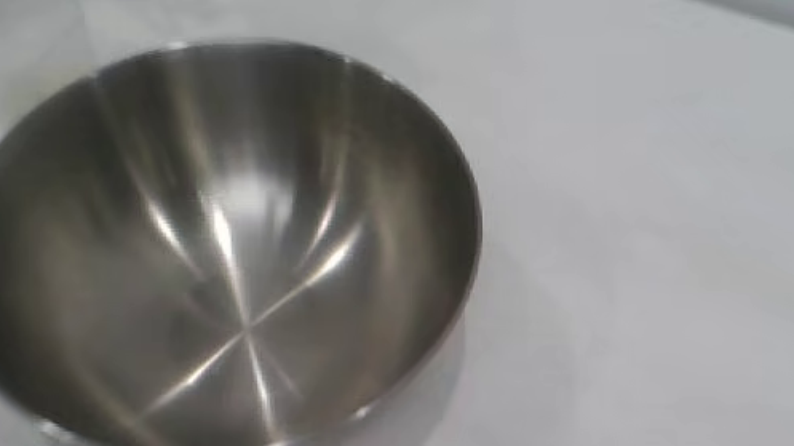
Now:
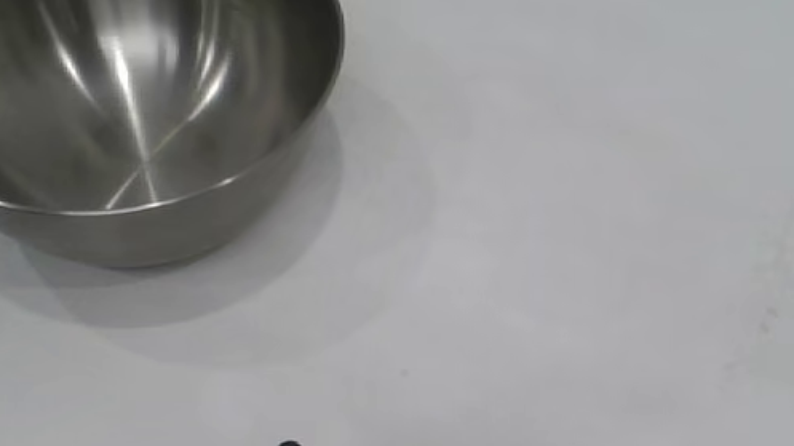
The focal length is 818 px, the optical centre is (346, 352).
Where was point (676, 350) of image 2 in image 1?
out of view
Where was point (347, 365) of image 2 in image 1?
out of view
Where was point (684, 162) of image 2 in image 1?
out of view
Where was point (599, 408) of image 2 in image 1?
out of view
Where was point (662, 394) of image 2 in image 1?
out of view
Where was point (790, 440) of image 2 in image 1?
out of view
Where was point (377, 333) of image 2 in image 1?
out of view
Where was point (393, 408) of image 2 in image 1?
out of view
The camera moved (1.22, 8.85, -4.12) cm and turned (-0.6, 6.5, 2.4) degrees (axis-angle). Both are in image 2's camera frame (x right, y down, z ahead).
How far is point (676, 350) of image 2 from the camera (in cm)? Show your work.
Match in image 1: out of view, so can't triangulate
Depth by eye ≈ 32.1 cm
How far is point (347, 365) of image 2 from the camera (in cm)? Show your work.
Match in image 1: out of view, so can't triangulate
Depth by eye ≈ 31.1 cm
